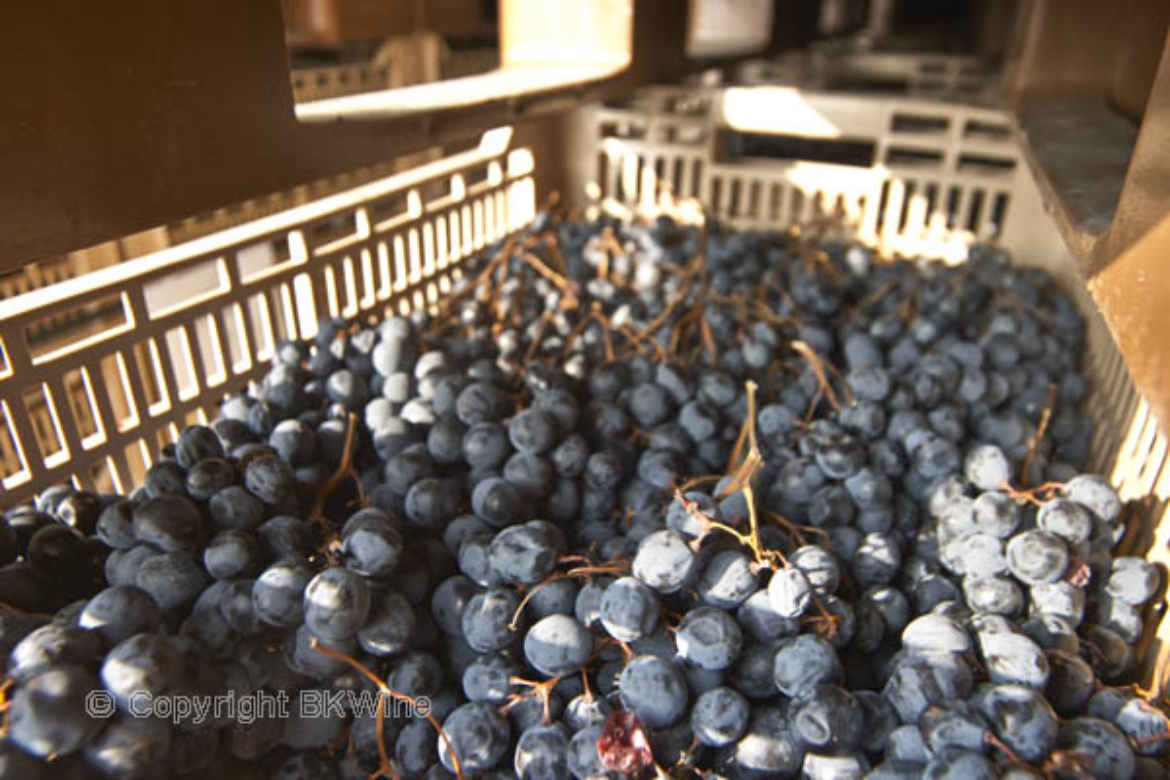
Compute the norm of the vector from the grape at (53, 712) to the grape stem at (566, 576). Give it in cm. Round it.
9cm.
